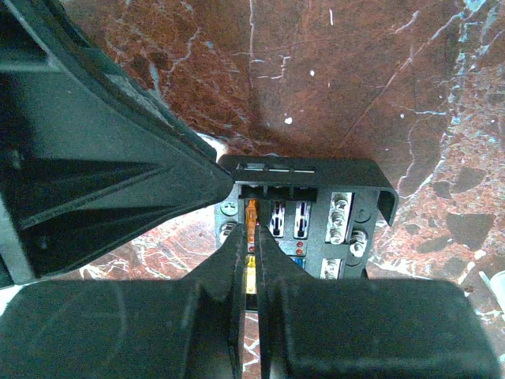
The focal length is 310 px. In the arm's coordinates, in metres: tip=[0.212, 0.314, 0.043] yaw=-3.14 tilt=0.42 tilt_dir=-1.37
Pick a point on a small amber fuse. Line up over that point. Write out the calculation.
Small amber fuse: at (251, 213)
Going straight down, the gripper lands at: (244, 220)
Offset right in the image ≈ 0.003 m
Offset up in the image ≈ 0.006 m
Image right, in the arm's axes = (cos(yaw), sin(yaw)) = (cos(-3.14), sin(-3.14)) = (-1.000, -0.002)
Image up, in the arm's axes = (-sin(yaw), cos(yaw)) = (0.002, -1.000)
Move = offset right × image right + offset up × image up = 0.003 × (-1.000, -0.002) + 0.006 × (0.002, -1.000) = (-0.003, -0.006) m
New position = tip + move = (0.212, 0.314) + (-0.003, -0.006) = (0.209, 0.308) m
Distance to move = √((-0.003)² + (-0.006)²) = 0.007 m
Lined up before moving (within 0.02 m)? 0.007 < 0.02, so yes
